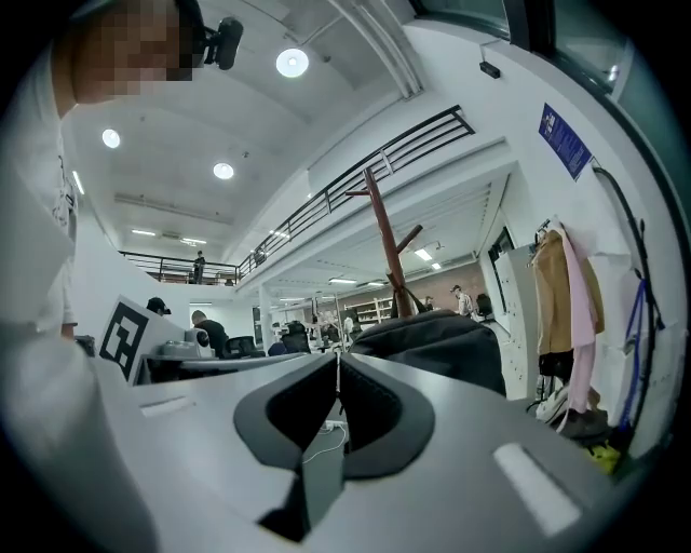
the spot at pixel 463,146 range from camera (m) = 1.33
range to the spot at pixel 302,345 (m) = 2.50
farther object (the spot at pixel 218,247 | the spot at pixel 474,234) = spot at pixel 218,247
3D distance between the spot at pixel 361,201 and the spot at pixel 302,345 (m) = 2.40
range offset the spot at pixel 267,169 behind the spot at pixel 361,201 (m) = 1.99
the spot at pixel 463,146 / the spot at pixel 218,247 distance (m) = 10.08
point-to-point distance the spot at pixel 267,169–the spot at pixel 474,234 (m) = 6.29
